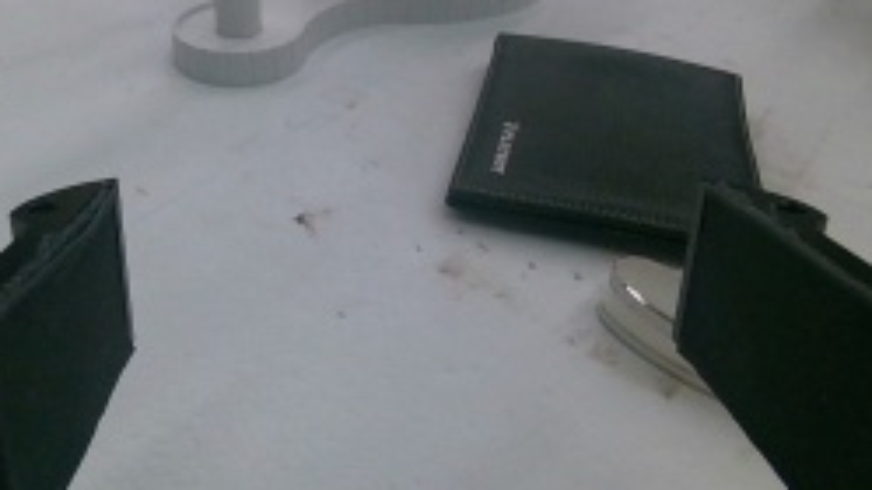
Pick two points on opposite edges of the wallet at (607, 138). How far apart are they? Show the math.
True size ≈ 9.7 cm
Opposite edges: (472, 115), (755, 165)
Size in pixels = √((755 - 472)² + (165 - 115)²) = 287 px
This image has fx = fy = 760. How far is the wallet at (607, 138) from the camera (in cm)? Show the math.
Distance = focal length × true size / size in pixels = 760 × 9.7 / 287 = 25.7 cm
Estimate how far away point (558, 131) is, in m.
0.27
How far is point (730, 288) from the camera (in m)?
0.10
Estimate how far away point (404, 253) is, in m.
0.24
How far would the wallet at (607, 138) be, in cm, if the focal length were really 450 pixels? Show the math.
Distance = focal length × true size / size in pixels = 450 × 9.7 / 287 = 15.2 cm
